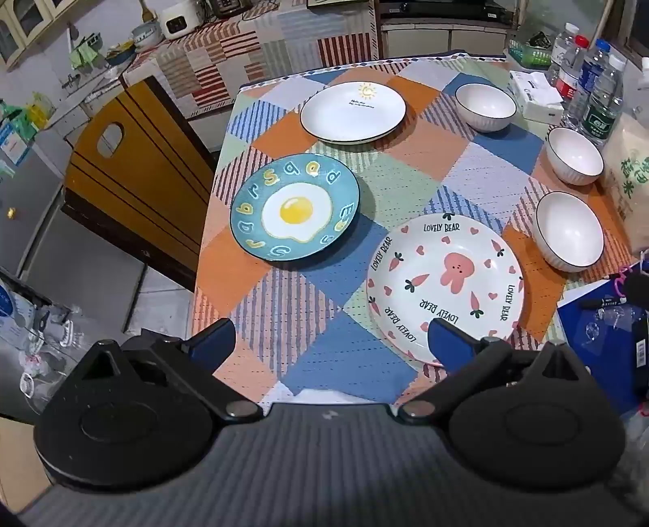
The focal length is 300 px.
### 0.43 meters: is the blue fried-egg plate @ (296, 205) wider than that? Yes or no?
no

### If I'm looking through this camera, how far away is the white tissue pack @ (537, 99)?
0.444 meters

